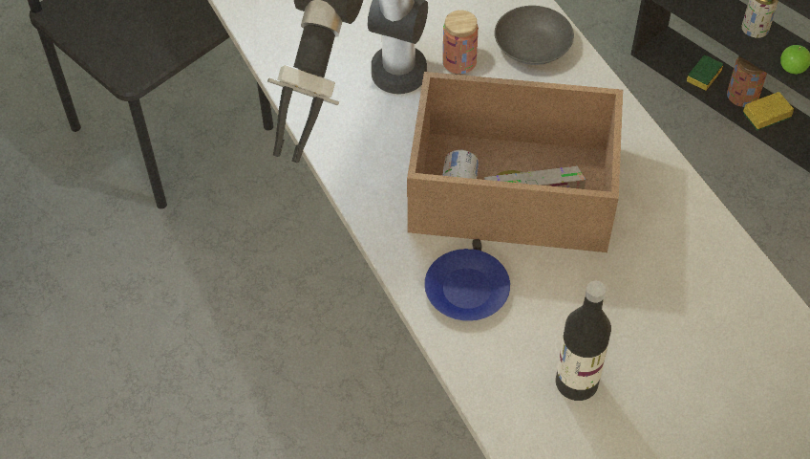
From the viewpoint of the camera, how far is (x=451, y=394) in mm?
2274

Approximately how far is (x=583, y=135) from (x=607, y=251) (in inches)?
10.13

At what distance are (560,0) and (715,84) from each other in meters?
0.543

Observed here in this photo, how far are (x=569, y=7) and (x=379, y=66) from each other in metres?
1.348

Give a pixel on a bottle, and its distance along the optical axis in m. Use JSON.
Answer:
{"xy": [584, 346], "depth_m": 2.111}

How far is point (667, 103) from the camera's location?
3.640 m

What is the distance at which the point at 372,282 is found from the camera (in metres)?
3.299

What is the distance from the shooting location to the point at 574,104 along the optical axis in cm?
248.5

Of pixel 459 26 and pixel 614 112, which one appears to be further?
pixel 459 26

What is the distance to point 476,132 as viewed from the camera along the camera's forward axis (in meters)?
2.589

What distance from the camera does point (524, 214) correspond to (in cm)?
237.7

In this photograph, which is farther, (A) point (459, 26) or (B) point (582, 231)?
(A) point (459, 26)

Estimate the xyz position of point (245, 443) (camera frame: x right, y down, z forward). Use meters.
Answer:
(-0.376, 0.502, 3.041)

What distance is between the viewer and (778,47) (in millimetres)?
3420

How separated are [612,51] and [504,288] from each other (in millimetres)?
1572

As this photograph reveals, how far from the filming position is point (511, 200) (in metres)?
2.347

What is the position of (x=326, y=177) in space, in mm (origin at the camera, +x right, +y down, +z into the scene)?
(-155, -103, 2551)

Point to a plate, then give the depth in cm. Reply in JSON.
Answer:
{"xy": [467, 284], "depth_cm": 239.8}
